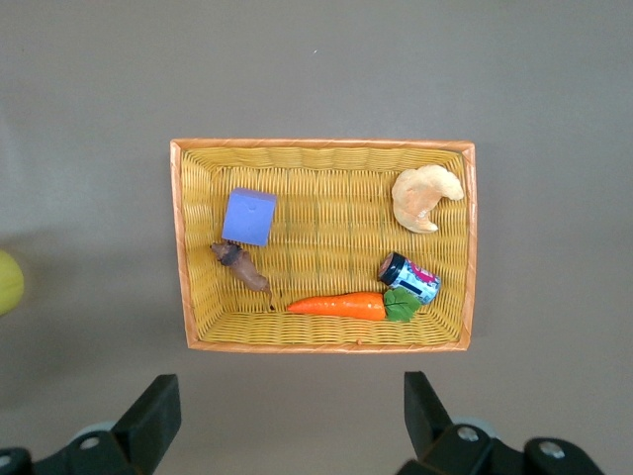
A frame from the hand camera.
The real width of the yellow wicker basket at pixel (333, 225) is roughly 39 centimeters.
